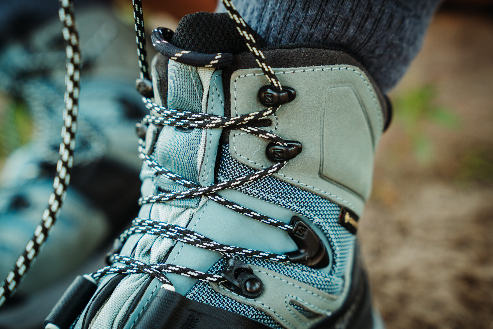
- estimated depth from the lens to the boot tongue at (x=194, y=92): 21.9 centimeters
